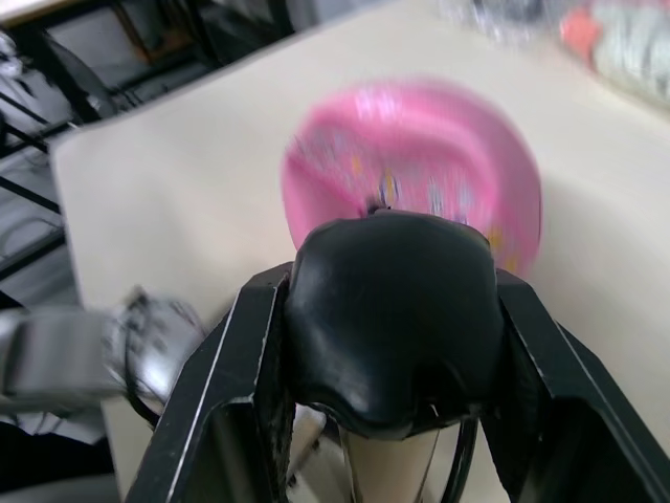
<question>Between the black T-handle near (388, 305) and the spot at (478, 162), what's the distance, in cm? Tell me briefly.</question>
<answer>Approximately 17.5cm.</answer>
<question>Between the spot at (360, 341) and the spot at (431, 278), what's the distance, in cm? Tell me briefly.</question>
<answer>Approximately 1.6cm.</answer>
<question>Between the spot at (261, 280) and the spot at (306, 194), what's the distance, in cm? Tell me briefly.</question>
<answer>Approximately 21.6cm.</answer>
<question>Between the spot at (489, 171) and the spot at (362, 243), what's the distance, in cm? Tell me briefly.</question>
<answer>Approximately 16.5cm.</answer>
